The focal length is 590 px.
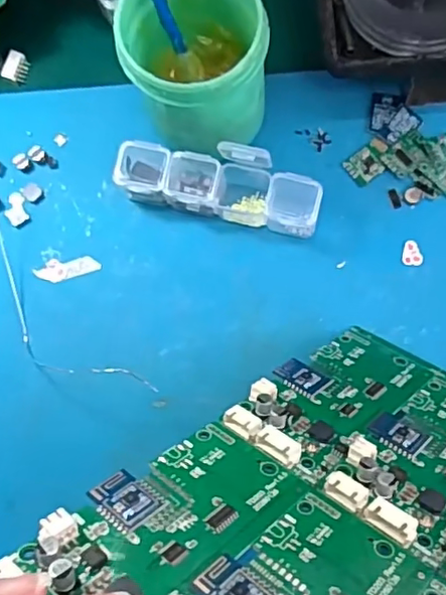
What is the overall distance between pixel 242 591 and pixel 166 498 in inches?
1.64

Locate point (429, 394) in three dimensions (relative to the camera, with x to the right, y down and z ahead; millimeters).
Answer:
(89, 42, 246)

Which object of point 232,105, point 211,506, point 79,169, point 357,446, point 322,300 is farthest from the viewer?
point 79,169

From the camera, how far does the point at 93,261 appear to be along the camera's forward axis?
1.024 feet

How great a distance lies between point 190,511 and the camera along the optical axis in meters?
0.185

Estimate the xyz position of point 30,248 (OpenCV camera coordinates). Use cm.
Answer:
(-9.7, -2.4, 31.6)

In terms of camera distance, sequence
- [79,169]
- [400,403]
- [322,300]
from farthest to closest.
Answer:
[79,169]
[322,300]
[400,403]

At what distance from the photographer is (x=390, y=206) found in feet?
0.988

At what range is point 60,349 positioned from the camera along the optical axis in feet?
0.991

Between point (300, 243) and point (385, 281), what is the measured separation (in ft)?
0.153

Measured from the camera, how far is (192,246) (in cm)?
30.4

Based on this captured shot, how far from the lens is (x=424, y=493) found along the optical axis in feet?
0.639

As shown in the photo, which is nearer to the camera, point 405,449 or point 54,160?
point 405,449

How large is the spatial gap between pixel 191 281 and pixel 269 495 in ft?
0.438

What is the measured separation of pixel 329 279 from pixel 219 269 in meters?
0.055

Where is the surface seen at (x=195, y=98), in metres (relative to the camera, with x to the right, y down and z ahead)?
(-0.010, -0.080, 0.253)

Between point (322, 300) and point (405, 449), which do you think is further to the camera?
point (322, 300)

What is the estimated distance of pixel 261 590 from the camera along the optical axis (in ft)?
0.528

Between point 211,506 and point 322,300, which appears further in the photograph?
point 322,300

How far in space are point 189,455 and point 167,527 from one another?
0.032m

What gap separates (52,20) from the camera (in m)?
0.346

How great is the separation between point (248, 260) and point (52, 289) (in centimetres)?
10.1

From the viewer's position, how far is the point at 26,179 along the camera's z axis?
0.323 meters
